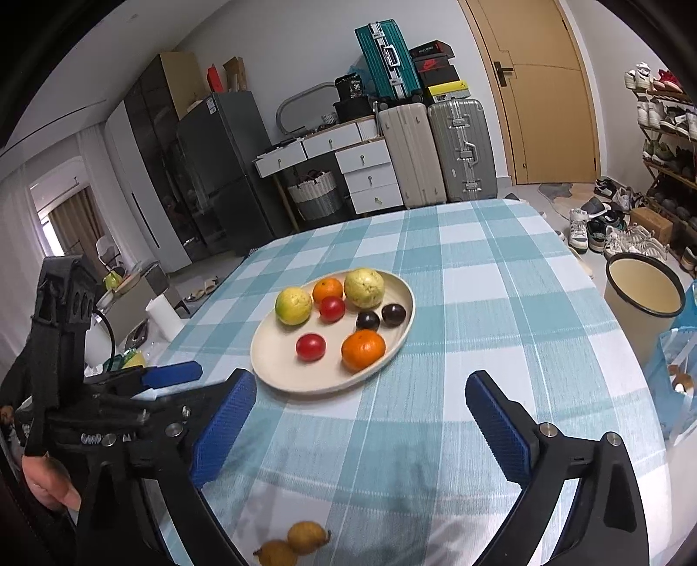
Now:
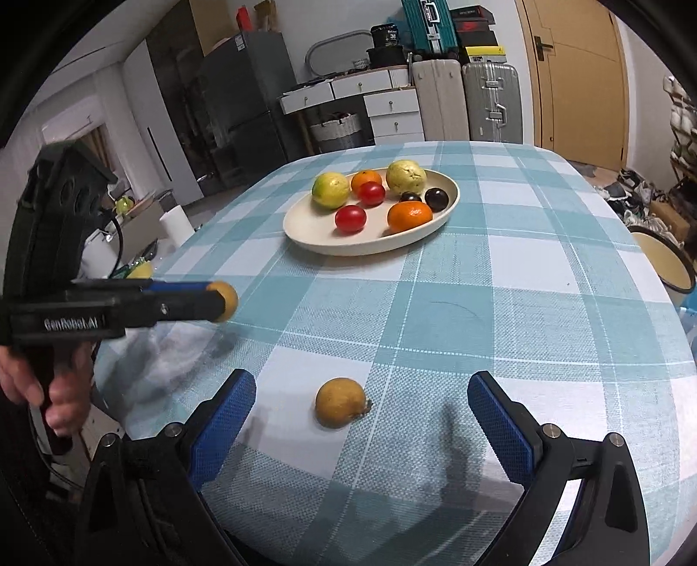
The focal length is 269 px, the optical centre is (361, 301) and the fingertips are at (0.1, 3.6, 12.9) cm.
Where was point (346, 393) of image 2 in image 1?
[308, 534]
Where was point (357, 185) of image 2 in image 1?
[318, 298]
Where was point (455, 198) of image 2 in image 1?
[411, 313]
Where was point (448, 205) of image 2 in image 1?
[404, 321]
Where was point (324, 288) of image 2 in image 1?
[292, 424]
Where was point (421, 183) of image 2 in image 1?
[378, 294]
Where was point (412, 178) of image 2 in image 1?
[368, 291]
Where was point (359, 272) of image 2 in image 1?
[321, 406]
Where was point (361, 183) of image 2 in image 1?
[322, 298]
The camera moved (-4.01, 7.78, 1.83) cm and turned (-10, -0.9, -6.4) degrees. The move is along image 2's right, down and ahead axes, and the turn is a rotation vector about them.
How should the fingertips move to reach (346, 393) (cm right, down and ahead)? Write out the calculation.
In image 1: (308, 534)
Lens distortion: too large to triangulate
Depth by eye ~ 12.7 cm
Right of the camera ~ -0.7 cm
Down from the camera ~ 4.5 cm
Offset = (right, down, depth) - fingertips = (-0.7, 4.5, 12.7) - (0.1, 3.6, 12.9) = (-0.8, 0.9, -0.2) cm
Between the fingers? yes
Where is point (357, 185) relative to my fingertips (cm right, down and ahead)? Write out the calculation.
In image 1: (318, 298)
Lens distortion: too large to triangulate
Depth by eye ~ 31.6 cm
Right of the camera ~ -0.5 cm
Down from the camera ~ -14.7 cm
Offset = (right, down, depth) - fingertips = (-0.5, -14.7, 31.6) - (0.1, 3.6, 12.9) = (-0.6, -18.3, 18.7) cm
Between the fingers? no
